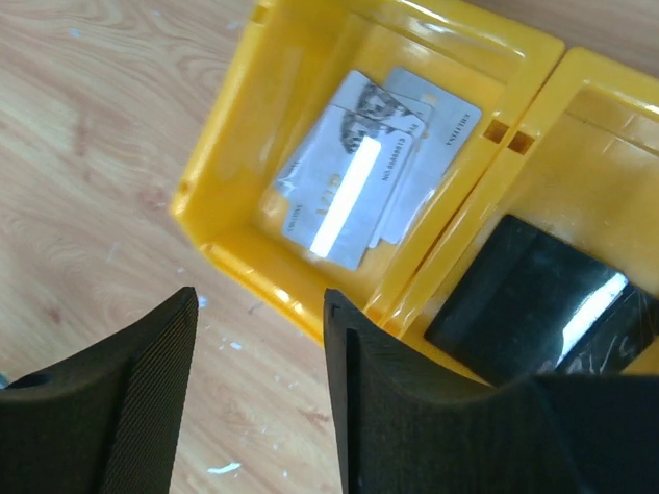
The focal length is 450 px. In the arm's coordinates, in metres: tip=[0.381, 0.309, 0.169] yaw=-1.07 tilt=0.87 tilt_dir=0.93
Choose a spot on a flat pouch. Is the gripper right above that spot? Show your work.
Flat pouch: pixel (549, 307)
Where the gripper would land: (367, 254)
Gap right in the image ≈ 0.095 m
Gap up in the image ≈ -0.021 m
Image right, in the arm's axes = (cos(yaw), sin(yaw)) = (cos(-1.07), sin(-1.07)) = (0.480, -0.877)
Image up, in the arm's axes = (-sin(yaw), cos(yaw)) = (0.877, 0.480)
Move = gap right × image right + gap up × image up = 0.095 × (0.480, -0.877) + (-0.021) × (0.877, 0.480) = (0.027, -0.093) m
Goal = tip + move = (0.381, 0.309) + (0.027, -0.093) = (0.408, 0.216) m
Length of the move = √(0.027² + (-0.093)²) = 0.097 m
Lined up (within 0.02 m)? 0.097 ≥ 0.02, so no
